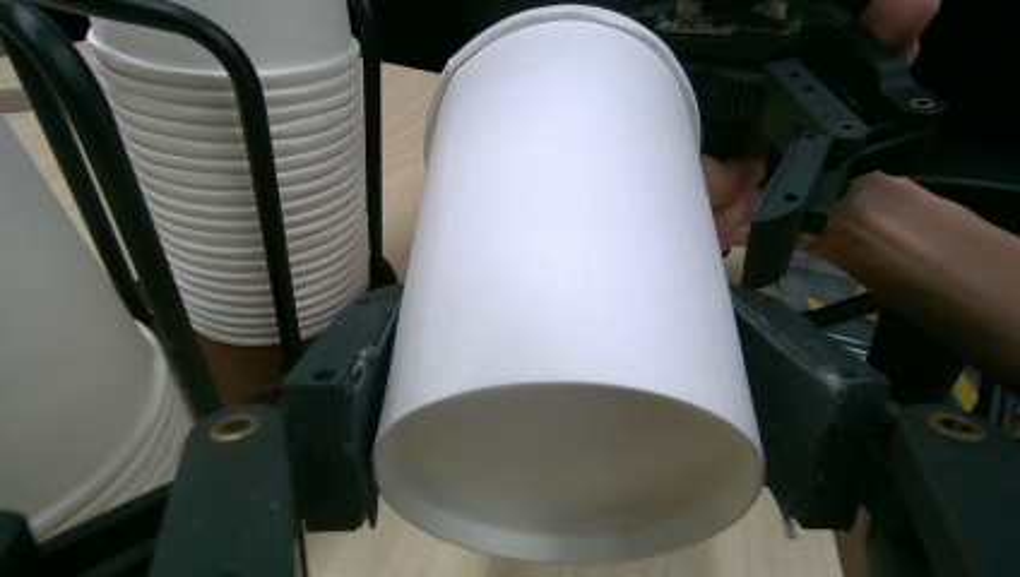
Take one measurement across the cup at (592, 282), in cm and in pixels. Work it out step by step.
Real size ≈ 4.8 cm
Edge pixels: (400, 319), (719, 258)
Size in pixels = √((719 − 400)² + (319 − 258)²) = 325 px
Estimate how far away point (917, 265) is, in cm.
24.3
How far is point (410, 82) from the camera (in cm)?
48.5
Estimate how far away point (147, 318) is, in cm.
19.8
